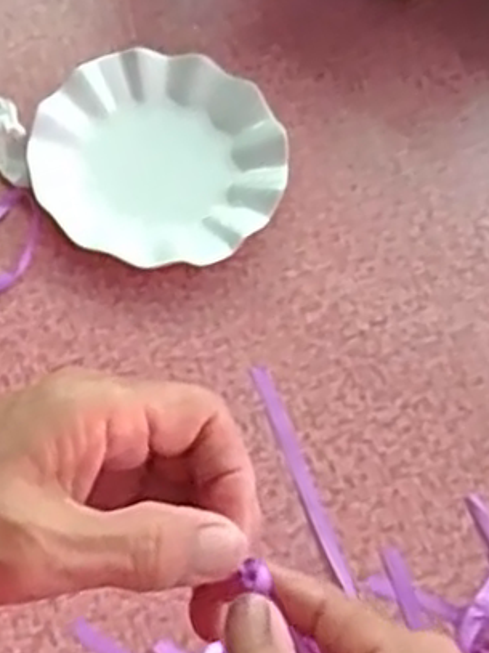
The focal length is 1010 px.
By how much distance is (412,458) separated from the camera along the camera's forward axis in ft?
2.217

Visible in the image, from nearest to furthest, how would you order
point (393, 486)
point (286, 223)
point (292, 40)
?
point (393, 486), point (286, 223), point (292, 40)

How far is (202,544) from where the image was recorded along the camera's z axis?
0.299 m

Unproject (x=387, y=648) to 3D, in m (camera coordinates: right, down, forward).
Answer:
(0.037, 0.084, 0.287)

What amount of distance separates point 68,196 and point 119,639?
0.952 feet

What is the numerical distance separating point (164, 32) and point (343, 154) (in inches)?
7.13

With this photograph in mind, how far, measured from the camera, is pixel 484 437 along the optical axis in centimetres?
68.5

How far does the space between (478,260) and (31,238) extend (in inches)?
12.56

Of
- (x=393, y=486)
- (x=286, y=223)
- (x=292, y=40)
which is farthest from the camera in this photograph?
(x=292, y=40)

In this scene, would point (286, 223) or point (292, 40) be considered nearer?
point (286, 223)

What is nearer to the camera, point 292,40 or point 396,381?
point 396,381

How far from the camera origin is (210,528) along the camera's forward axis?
303mm

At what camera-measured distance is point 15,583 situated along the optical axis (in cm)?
27.5

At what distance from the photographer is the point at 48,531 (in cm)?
27.6

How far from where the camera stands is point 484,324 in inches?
28.40

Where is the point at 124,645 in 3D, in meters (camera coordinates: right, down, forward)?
(-0.070, 0.181, 0.605)

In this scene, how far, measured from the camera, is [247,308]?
70.7 centimetres

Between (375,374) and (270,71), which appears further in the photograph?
(270,71)

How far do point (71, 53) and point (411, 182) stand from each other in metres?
0.282

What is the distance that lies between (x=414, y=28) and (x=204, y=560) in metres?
0.629

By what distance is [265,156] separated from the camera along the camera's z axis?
738mm

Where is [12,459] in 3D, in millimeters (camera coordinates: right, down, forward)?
(-66, 37, 290)

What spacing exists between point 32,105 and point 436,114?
314 millimetres
